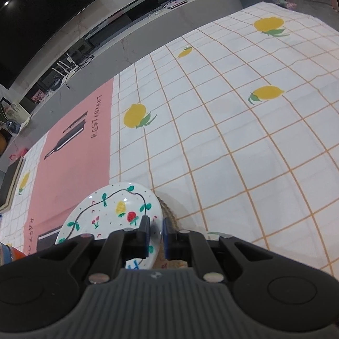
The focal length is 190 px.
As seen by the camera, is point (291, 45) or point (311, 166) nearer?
point (311, 166)

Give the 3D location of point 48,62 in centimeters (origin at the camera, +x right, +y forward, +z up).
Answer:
(-106.2, 131.3, 97.4)

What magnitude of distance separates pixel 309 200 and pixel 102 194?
0.206 meters

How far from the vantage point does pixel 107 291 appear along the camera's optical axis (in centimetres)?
4.7

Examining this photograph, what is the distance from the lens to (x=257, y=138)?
0.643 feet

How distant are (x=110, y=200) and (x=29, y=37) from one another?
1.720 meters

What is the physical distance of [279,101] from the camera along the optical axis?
0.203m

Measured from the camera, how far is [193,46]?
36.7 cm

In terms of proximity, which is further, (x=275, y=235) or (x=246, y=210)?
(x=246, y=210)

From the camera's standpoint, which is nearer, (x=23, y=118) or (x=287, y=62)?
(x=287, y=62)

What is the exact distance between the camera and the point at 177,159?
0.774 ft

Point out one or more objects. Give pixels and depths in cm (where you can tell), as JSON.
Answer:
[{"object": "woven mat", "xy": [169, 214]}, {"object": "white checked lemon cloth", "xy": [237, 130], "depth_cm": 21.4}]

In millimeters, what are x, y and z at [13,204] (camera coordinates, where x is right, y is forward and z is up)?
(-496, 470, -108)

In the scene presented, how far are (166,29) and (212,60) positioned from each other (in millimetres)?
1177

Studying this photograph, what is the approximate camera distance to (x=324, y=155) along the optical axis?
0.149 meters

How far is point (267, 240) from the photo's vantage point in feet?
0.477

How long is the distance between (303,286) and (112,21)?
1.838 metres

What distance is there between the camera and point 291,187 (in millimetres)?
155
